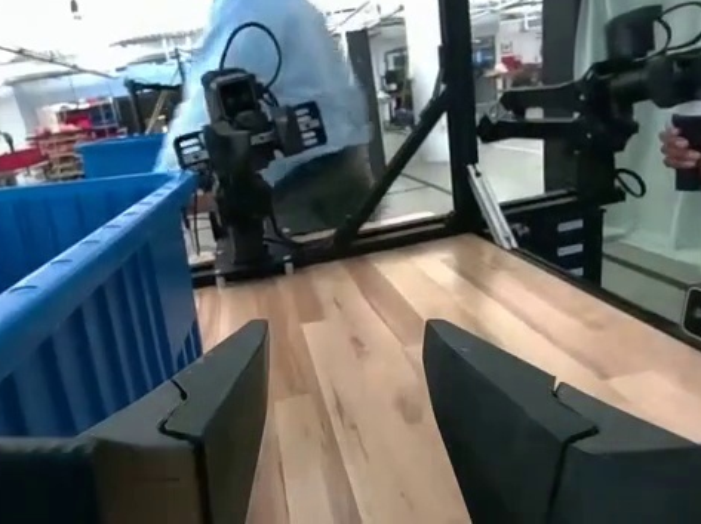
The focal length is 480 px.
To be in line with the bin near 31,311, the fingertips should slide 11 cm left.
The distance from the camera to the bin near 31,311 is 16 cm.
